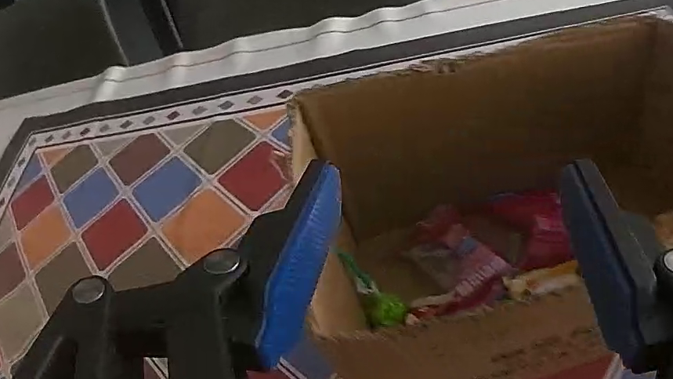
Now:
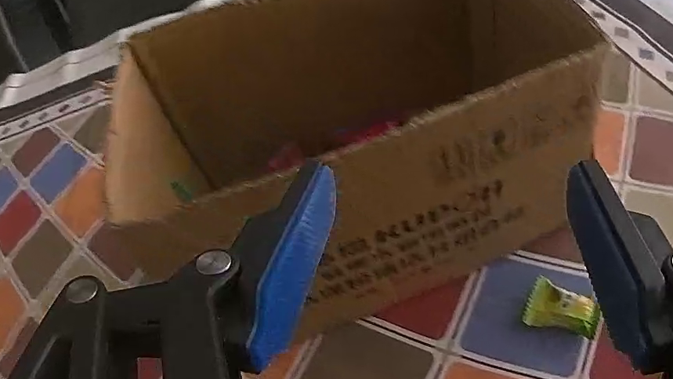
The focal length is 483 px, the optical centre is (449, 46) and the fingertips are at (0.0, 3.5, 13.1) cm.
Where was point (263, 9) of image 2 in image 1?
[451, 80]
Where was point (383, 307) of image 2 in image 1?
out of view
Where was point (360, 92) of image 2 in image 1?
[528, 162]
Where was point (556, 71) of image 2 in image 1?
out of view
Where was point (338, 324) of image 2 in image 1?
out of view
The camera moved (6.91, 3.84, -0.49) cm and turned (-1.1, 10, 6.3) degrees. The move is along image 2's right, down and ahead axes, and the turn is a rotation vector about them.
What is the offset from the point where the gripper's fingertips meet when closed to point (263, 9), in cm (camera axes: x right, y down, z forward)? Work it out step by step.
In image 1: (451, 80)
Lens distortion: too large to triangulate
Depth ≈ 27.7 cm
Right of the camera ≈ -11.3 cm
Down from the camera ≈ -2.2 cm
From the fingertips = (right, down, depth) − fingertips = (-11.3, -2.2, 27.7) − (0.0, 3.5, 13.1) = (-11.3, -5.7, 14.6) cm
If I closed now, would that point be between the fingertips? no
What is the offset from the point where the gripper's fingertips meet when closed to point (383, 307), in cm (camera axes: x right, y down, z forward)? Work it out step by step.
In image 1: out of view, so can't triangulate
Depth ≈ 25.3 cm
Right of the camera ≈ -3.9 cm
Down from the camera ≈ 15.3 cm
From the fingertips = (right, down, depth) − fingertips = (-3.9, 15.3, 25.3) − (0.0, 3.5, 13.1) = (-3.9, 11.8, 12.2) cm
If I closed now, would that point be between the fingertips? no
